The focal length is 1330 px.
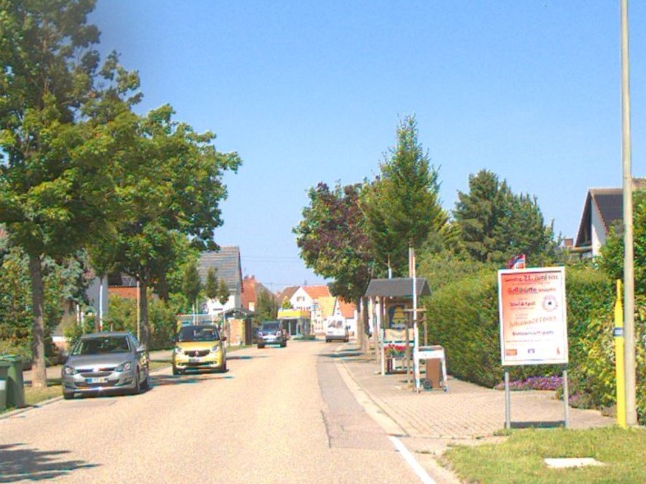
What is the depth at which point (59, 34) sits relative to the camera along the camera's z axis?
116 ft

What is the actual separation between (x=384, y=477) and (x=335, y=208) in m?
38.4

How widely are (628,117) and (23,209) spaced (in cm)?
1971

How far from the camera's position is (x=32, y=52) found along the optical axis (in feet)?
119

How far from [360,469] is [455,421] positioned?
20.9ft

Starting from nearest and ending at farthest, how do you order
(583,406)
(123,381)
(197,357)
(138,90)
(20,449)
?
(20,449) → (583,406) → (123,381) → (138,90) → (197,357)

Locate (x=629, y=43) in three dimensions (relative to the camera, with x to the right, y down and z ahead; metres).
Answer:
(4.37, -2.69, 19.11)

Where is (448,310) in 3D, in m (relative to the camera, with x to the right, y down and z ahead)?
(3.44, 1.78, 36.10)

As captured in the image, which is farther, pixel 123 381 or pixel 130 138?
pixel 130 138

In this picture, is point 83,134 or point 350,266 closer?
point 83,134

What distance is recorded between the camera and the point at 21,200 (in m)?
34.8

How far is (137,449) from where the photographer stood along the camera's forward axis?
54.6ft

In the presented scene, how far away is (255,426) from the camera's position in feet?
65.8

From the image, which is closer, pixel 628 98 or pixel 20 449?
pixel 20 449

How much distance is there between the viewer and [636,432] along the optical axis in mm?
16868

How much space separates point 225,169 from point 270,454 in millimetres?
41580

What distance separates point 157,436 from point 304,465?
4.53 meters

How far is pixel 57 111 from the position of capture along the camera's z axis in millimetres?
32745

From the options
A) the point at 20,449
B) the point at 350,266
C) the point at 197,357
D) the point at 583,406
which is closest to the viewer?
the point at 20,449

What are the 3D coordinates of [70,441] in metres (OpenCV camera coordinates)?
(-3.52, 2.65, 18.33)

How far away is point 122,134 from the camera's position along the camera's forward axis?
32.3 m

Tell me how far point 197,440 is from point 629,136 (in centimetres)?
734

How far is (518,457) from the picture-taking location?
48.3ft
